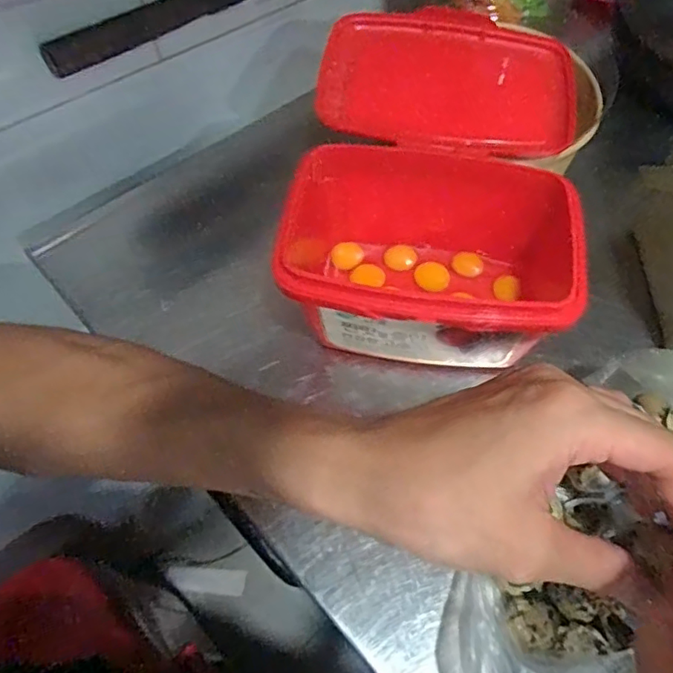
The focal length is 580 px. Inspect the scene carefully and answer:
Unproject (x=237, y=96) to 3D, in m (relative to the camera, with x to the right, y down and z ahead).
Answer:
(-0.080, -0.199, 0.482)

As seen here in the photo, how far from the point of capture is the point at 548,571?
0.704 feet

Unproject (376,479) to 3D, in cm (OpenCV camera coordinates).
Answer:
(1.7, 5.5, 22.8)

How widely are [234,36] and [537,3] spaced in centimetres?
22.8

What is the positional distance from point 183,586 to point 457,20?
0.99 m

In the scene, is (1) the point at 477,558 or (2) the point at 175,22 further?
(2) the point at 175,22

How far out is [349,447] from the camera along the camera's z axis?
238mm

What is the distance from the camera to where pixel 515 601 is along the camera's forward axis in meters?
0.28

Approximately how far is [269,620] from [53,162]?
869 mm

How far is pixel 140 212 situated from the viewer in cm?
48.8

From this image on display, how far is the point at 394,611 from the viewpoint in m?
0.30

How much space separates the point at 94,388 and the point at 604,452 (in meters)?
0.23

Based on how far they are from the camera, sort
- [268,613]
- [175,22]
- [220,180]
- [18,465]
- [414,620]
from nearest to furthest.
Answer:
[414,620]
[18,465]
[175,22]
[220,180]
[268,613]

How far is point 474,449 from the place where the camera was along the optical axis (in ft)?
0.71

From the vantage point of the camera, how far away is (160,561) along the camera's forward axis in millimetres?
1052

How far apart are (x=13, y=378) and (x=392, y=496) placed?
0.19 meters

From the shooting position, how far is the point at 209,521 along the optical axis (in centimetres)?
106.7

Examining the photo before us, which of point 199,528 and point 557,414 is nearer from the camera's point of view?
point 557,414

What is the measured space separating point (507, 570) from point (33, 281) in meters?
0.41

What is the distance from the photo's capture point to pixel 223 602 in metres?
1.05

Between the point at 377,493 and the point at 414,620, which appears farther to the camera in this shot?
the point at 414,620

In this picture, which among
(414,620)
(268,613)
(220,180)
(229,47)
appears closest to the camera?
(414,620)

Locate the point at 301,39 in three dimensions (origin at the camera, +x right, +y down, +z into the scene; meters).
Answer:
(-0.027, -0.246, 0.471)
